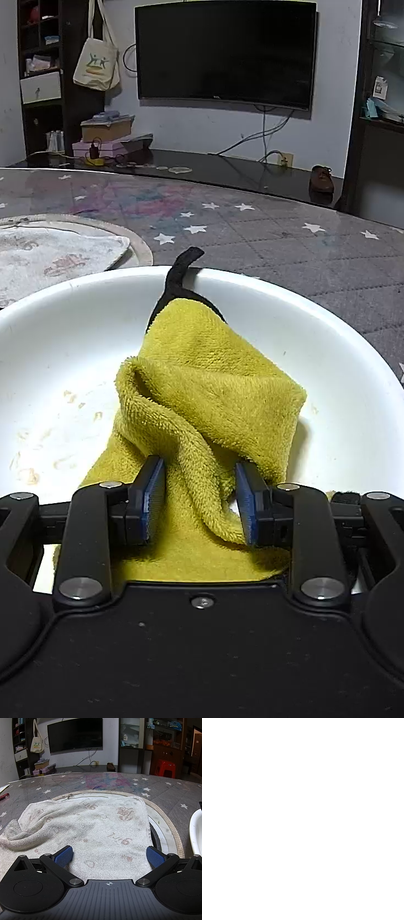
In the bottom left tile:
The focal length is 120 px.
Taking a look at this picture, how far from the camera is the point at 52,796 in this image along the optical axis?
292 mm

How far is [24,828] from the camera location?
0.646 ft

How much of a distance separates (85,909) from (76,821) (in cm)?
17.7

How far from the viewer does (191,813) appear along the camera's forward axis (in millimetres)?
213

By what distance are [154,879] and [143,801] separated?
0.21m

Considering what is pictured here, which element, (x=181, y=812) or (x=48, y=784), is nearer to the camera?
(x=181, y=812)

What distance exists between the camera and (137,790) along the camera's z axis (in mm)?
300

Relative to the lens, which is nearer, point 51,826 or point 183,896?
point 183,896

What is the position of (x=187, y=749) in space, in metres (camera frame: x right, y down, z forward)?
(3.307, -2.734, 2.927)

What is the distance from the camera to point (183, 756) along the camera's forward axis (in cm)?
169.5

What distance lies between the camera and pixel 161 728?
1.61 metres

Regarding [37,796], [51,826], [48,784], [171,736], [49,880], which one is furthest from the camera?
[171,736]

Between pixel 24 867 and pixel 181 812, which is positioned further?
pixel 181 812

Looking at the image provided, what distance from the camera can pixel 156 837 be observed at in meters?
0.17

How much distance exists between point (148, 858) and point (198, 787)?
0.47 metres

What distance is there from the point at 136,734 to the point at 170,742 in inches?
37.09

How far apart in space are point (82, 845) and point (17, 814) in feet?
0.66

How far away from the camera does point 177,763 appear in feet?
5.85

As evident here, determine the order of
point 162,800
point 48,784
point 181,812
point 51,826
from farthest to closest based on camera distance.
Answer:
1. point 48,784
2. point 162,800
3. point 181,812
4. point 51,826

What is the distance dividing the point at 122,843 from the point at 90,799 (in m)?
0.14

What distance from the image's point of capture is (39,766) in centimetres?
186.3

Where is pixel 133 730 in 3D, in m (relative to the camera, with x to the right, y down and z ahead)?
(0.500, -1.438, 1.419)

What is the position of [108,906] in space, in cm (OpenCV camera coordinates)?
(0.2, 3.9, 4.0)
